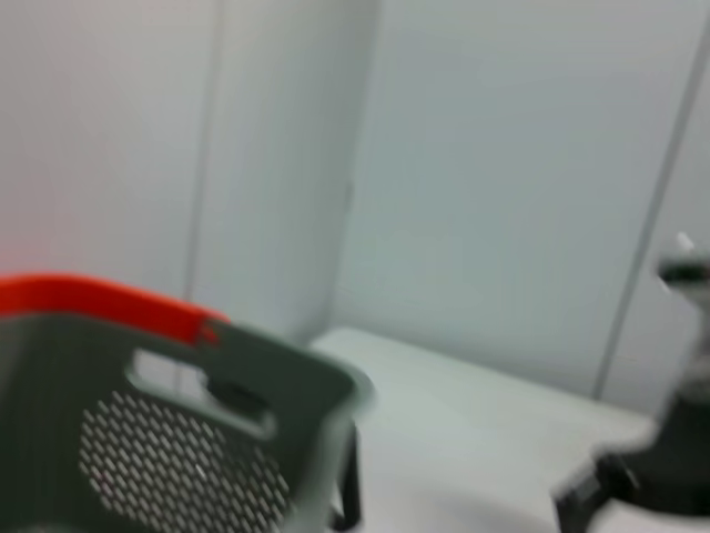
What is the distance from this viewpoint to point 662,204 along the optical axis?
2.749 feet

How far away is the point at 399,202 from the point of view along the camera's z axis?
37.12 inches

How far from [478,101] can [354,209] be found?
22.5 cm

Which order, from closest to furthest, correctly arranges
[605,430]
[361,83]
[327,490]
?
[327,490] → [605,430] → [361,83]

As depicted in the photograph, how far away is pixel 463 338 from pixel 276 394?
599 millimetres

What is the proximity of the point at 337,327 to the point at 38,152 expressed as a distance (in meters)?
0.62

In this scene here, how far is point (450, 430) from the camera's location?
727 millimetres

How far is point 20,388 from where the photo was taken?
44.6 cm

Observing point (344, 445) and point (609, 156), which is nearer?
point (344, 445)

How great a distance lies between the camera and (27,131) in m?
0.43

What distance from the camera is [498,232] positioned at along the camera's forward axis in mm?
909

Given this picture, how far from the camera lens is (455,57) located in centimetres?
87.4

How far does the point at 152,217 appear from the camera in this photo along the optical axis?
0.56m

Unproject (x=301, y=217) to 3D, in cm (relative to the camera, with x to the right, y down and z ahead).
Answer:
(-5.7, -6.7, 82.5)

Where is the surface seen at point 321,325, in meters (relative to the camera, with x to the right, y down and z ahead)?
(-0.039, 0.079, 0.981)

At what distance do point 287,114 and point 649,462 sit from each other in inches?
19.81

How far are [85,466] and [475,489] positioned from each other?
341mm

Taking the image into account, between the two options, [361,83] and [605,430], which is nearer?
[605,430]

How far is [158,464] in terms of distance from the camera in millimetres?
446

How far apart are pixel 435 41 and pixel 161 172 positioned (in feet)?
1.54

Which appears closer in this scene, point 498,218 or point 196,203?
point 196,203

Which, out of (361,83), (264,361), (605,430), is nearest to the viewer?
(264,361)

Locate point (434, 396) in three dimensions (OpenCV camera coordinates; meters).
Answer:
(0.102, 0.148, 0.799)
